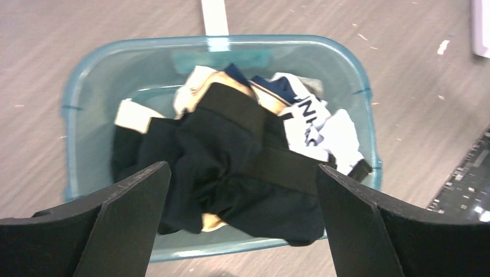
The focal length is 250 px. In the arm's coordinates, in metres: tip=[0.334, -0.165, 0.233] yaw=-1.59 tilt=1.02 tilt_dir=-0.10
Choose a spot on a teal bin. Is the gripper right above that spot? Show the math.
Teal bin: pixel (138, 69)
Going straight down, the gripper lands at: (230, 172)
Gap right in the image ≈ -0.113 m
Gap up in the image ≈ 0.132 m
Image right, in the arm's axes = (cos(yaw), sin(yaw)) = (cos(-1.59), sin(-1.59)) = (-0.019, -1.000)
Image up, in the arm's axes = (-sin(yaw), cos(yaw)) = (1.000, -0.019)
Move = gap right · image right + gap up · image up = -0.113 · (-0.019, -1.000) + 0.132 · (1.000, -0.019) = (0.134, 0.110) m
Goal = tip + move = (0.334, -0.165) + (0.134, 0.110) = (0.468, -0.055) m
Length of the move = √(0.134² + 0.110²) = 0.173 m
Lined up (within 0.02 m)? 0.173 ≥ 0.02, so no
